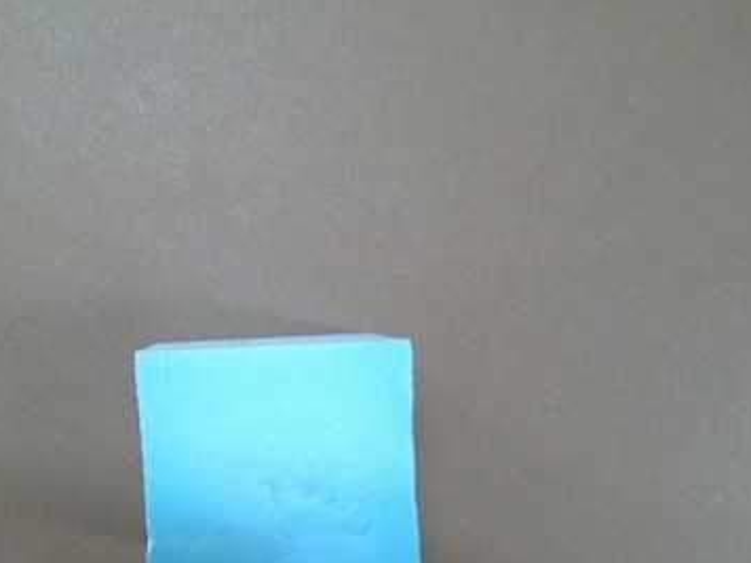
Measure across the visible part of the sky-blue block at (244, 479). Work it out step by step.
Physical size ≈ 6.1 cm
Endpoints: (145, 484), (415, 471)
Apparent size = √((415 - 145)² + (484 - 471)²) = 270 px
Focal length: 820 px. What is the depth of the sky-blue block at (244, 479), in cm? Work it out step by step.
Distance = focal length · physical size / apparent size = 820 · 6.1 / 270 = 18.5 cm
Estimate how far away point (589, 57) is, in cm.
23.7
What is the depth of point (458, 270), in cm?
23.6
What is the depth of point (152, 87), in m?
0.232
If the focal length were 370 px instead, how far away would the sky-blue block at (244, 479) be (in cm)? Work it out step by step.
Distance = focal length · physical size / apparent size = 370 · 6.1 / 270 = 8.4 cm
